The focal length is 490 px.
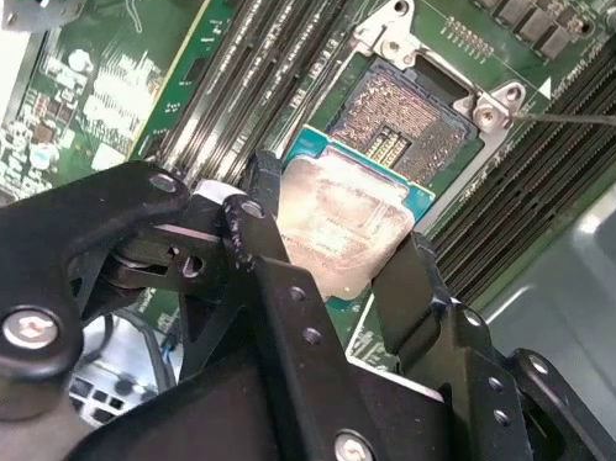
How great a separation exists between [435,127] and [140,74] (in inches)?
4.68

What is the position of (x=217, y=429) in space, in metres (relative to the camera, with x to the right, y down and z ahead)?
(-0.012, 0.026, 0.063)

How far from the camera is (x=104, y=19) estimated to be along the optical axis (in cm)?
18.4

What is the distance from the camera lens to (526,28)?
0.18m

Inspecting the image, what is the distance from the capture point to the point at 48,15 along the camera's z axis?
0.14 m

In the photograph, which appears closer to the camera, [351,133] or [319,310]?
[319,310]

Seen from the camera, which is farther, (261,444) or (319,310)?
(319,310)

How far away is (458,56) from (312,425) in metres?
0.17

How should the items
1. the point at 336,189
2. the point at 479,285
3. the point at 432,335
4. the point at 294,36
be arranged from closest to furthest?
the point at 432,335
the point at 336,189
the point at 294,36
the point at 479,285

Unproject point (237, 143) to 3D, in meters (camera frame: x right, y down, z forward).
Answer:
(-0.029, -0.036, 0.203)

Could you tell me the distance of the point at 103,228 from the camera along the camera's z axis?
8.4cm

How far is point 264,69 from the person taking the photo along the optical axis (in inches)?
7.46

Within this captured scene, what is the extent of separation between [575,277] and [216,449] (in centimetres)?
19.0

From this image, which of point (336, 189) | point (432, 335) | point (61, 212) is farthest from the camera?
point (336, 189)

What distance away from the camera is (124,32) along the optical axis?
186 mm

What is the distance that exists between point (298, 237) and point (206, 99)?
0.08 meters

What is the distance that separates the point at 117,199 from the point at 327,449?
0.06 metres

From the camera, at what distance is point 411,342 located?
12.6 cm

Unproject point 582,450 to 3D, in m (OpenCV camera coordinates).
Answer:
(0.054, 0.043, 0.095)

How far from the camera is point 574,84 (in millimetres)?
191

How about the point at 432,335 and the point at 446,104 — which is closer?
the point at 432,335

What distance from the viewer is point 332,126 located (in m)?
0.20

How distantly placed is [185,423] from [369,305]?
187 millimetres
